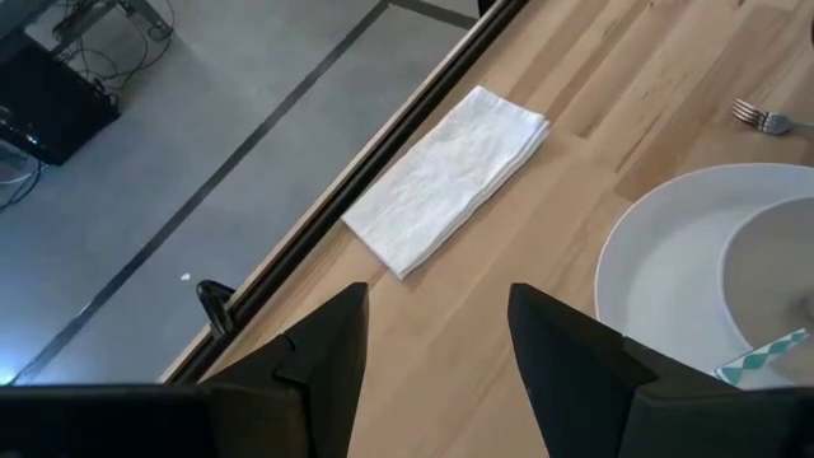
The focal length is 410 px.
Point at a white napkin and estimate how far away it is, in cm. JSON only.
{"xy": [462, 160], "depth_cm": 47.4}
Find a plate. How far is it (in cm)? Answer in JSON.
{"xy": [659, 305], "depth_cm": 35.9}
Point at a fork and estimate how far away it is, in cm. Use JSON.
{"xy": [772, 122], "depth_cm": 39.9}
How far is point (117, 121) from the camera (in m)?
2.305
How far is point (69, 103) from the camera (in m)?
2.117
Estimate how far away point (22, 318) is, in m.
1.840
